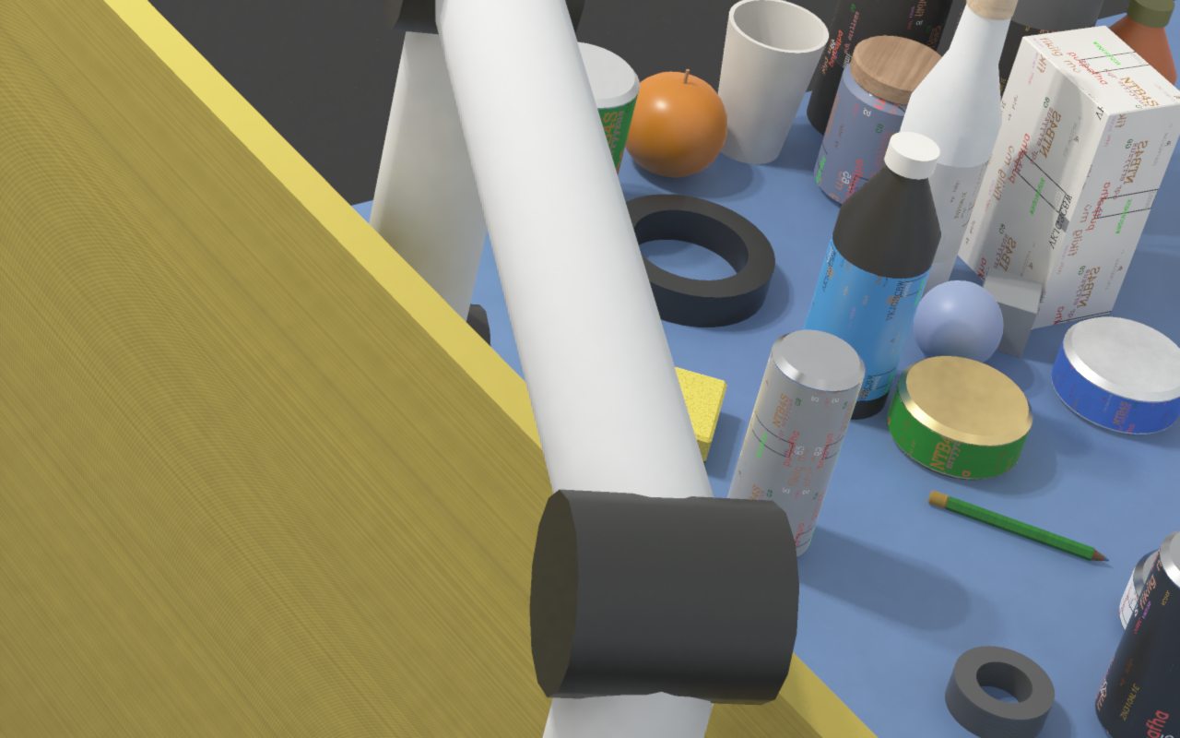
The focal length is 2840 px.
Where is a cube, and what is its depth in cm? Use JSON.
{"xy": [1014, 307], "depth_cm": 181.6}
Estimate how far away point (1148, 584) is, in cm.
151.9
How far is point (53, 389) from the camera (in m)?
1.522
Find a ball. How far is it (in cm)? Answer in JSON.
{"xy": [958, 322], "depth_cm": 177.4}
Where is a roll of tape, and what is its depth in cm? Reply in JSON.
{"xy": [714, 237], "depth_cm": 185.7}
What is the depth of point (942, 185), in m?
1.793
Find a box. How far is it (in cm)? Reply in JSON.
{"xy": [1073, 170], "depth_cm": 180.1}
